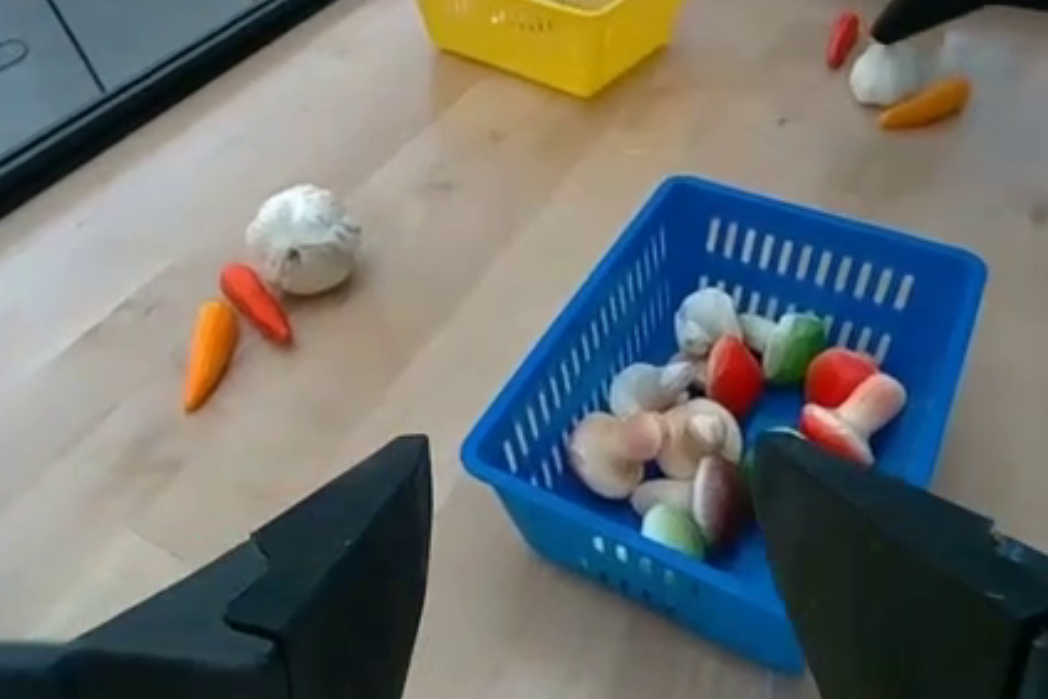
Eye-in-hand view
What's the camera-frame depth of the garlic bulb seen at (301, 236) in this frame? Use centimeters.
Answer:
33 cm, roughly.
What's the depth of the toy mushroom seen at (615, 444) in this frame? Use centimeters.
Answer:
26 cm, roughly.
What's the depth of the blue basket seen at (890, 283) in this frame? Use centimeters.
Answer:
28 cm, roughly.
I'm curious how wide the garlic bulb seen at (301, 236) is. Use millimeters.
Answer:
Around 45 mm, I'd say.
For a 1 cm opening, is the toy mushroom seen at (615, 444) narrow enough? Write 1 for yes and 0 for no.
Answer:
0
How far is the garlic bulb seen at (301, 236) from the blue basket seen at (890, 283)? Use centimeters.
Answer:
About 23 cm, straight-line.
